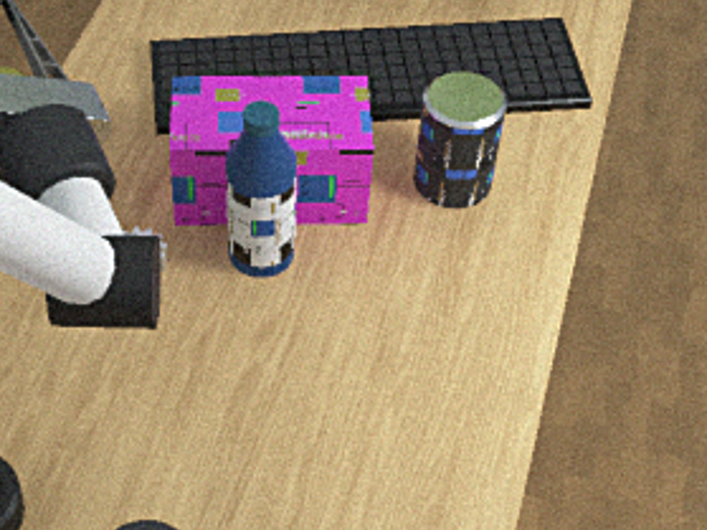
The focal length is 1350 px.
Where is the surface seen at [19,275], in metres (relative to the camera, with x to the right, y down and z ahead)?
(-0.203, 0.006, 0.811)

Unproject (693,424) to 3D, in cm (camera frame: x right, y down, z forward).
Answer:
(48.6, 22.9, 195.2)

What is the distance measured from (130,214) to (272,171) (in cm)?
19.6

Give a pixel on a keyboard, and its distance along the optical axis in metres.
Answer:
(391, 62), 1.378 metres

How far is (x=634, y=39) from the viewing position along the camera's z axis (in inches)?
99.01

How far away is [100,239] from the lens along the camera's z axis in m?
0.857

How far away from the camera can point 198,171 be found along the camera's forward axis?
118.7 centimetres

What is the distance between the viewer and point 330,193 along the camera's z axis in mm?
1219

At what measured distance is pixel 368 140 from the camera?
118.7 centimetres

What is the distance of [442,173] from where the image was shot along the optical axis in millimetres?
1234

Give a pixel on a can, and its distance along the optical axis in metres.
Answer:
[459,140], 1.199 metres

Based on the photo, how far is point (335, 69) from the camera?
1366mm

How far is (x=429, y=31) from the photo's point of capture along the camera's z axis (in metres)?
1.412
